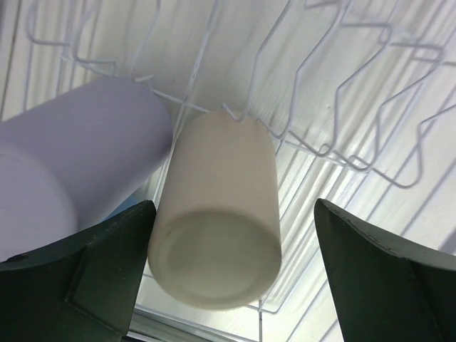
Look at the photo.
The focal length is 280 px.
Query: Confirm or deny: the beige cup near 216,253 is wider than 13 centimetres.
Result: No.
Query: how far is it the lavender tumbler near 76,153 to the beige cup near 216,253
Result: 7.7 centimetres.
